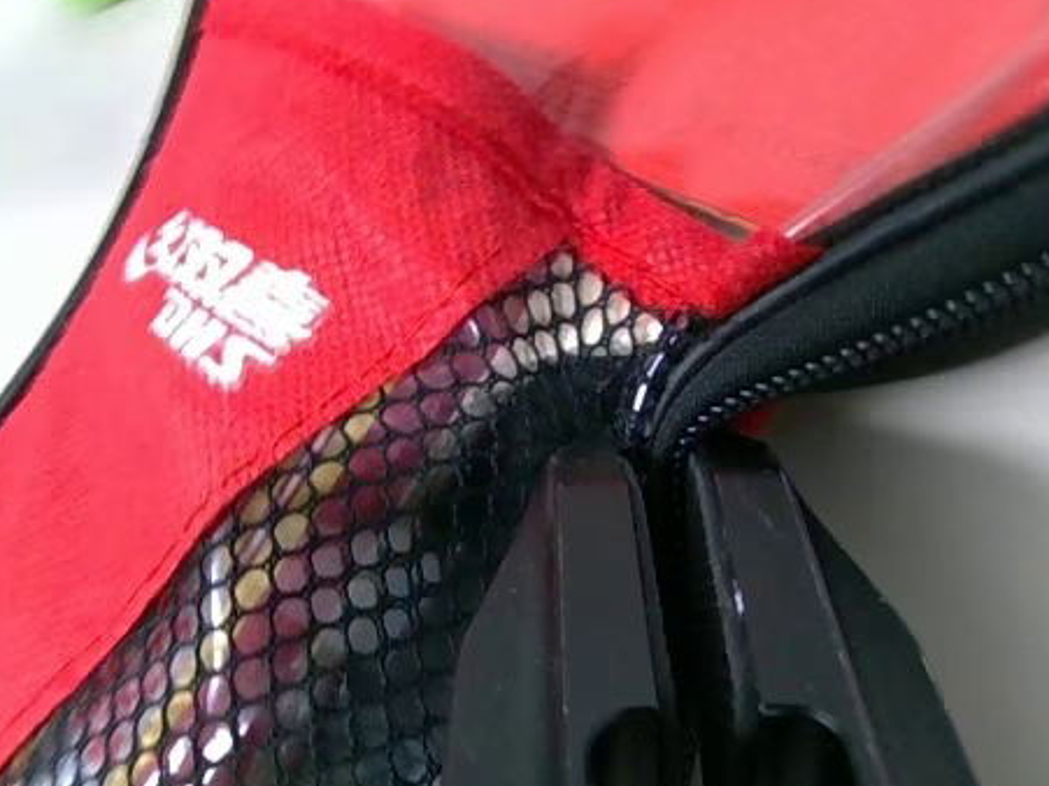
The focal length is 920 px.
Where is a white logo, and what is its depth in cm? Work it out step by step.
Pixel: (233, 310)
Endpoints: (175, 351), (252, 252)
Apparent size = √((252 - 175)² + (351 - 252)²) = 125 px
Physical size ≈ 1.5 cm
Depth = focal length × physical size / apparent size = 920 × 1.5 / 125 = 11.0 cm
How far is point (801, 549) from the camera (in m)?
0.07
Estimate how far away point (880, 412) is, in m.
0.09
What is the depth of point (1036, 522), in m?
0.09
